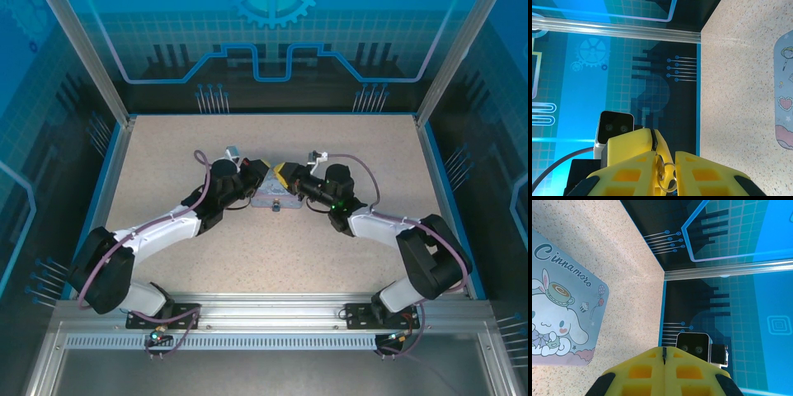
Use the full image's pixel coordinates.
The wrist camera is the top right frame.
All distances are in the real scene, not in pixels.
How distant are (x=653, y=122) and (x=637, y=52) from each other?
334 millimetres

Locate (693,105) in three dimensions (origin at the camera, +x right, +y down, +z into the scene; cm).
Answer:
(14.5, 2.6, 75.0)

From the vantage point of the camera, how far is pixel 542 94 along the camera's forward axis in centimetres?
67.8

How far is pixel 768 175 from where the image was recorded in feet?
0.941

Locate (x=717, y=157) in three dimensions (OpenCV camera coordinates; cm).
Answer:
(16.7, 17.9, 48.9)

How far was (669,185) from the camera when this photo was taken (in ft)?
0.378

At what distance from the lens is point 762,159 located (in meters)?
0.305

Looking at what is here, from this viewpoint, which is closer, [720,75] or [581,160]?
[581,160]

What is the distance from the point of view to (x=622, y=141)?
113 mm

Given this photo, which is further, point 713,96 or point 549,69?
point 549,69

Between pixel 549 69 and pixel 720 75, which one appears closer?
pixel 720 75

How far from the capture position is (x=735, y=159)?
39.2cm

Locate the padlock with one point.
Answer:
(662, 169)

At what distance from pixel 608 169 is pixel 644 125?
653 millimetres

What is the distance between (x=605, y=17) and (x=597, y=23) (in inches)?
2.47

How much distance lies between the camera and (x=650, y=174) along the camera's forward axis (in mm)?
67

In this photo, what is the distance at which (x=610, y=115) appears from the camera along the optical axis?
0.194 m

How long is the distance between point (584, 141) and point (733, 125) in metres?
0.593
